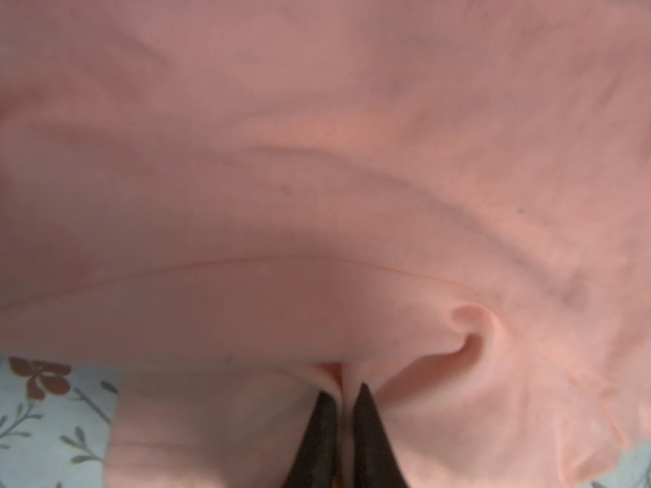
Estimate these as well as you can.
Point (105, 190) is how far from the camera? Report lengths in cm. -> About 8.8 cm
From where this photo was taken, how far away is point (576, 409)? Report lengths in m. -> About 0.089 m
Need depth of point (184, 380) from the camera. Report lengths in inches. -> About 3.9 in
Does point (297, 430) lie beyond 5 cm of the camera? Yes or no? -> Yes
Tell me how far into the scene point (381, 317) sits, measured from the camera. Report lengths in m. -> About 0.090 m
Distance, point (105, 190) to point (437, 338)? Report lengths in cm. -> About 11.3 cm
